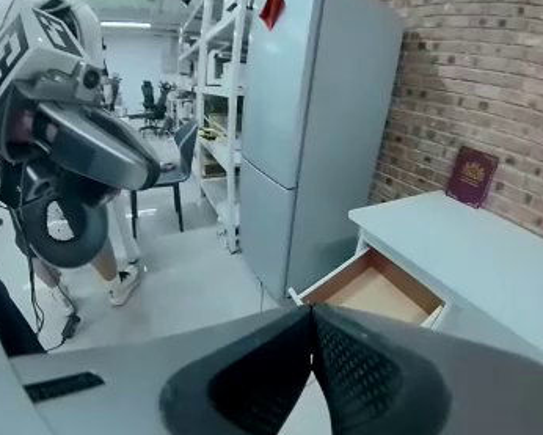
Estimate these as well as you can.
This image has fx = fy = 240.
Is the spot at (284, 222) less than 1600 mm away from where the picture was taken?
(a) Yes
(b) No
a
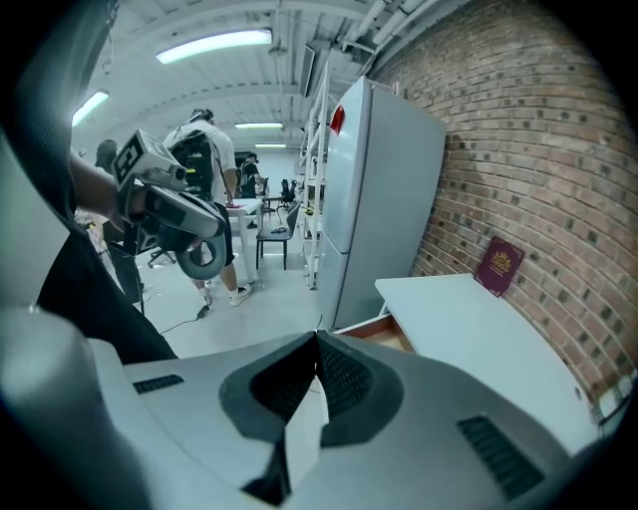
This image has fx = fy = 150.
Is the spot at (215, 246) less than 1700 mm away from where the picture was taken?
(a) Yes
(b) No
a
